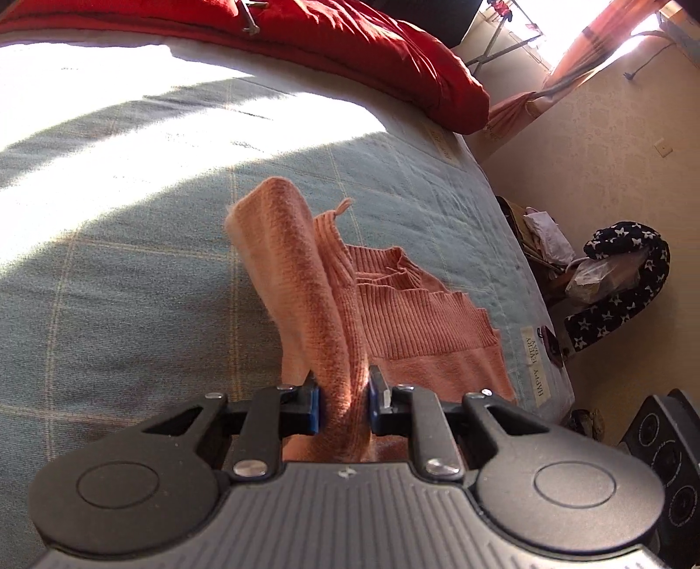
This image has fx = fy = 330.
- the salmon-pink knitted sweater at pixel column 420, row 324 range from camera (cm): 32.7
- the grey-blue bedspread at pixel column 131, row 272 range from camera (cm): 20.7
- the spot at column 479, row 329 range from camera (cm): 40.0
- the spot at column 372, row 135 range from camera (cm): 51.9
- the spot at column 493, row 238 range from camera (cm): 63.6
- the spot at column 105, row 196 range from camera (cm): 21.4
